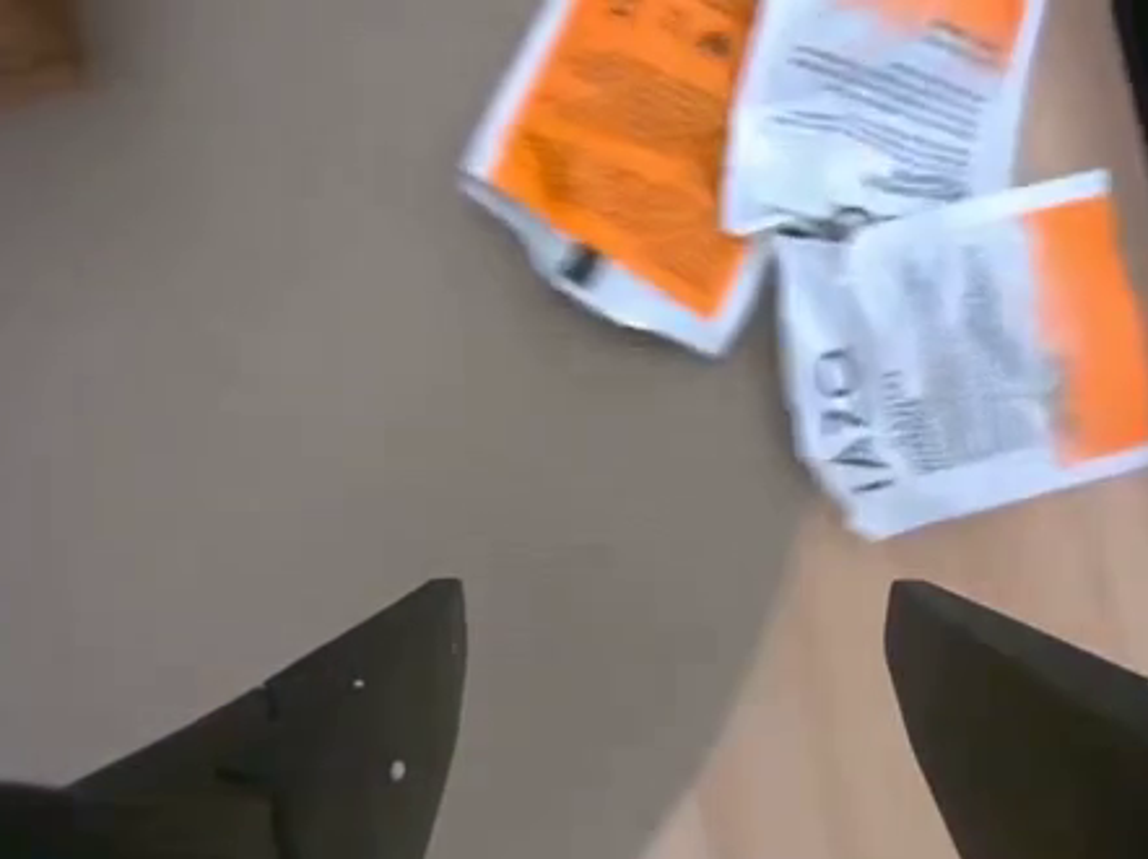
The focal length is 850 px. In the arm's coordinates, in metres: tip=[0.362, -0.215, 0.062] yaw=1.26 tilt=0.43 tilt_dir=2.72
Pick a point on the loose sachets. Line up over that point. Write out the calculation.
Loose sachets: pixel (822, 193)
Going straight down, the gripper lands at: (640, 585)
Error right in the image ~ 0.036 m
Error up in the image ~ 0.080 m
Image right, in the arm's axes = (cos(yaw), sin(yaw)) = (cos(1.26), sin(1.26)) = (0.306, 0.952)
Image up, in the arm's axes = (-sin(yaw), cos(yaw)) = (-0.952, 0.306)
Move = error right * image right + error up * image up = 0.036 * (0.306, 0.952) + 0.080 * (-0.952, 0.306) = (-0.065, 0.059) m
New position = tip + move = (0.362, -0.215) + (-0.065, 0.059) = (0.297, -0.156) m
Distance to move = sqrt((-0.065)**2 + 0.059**2) = 0.088 m
Lined up before moving (within 0.02 m)? 0.088 >= 0.02, so no
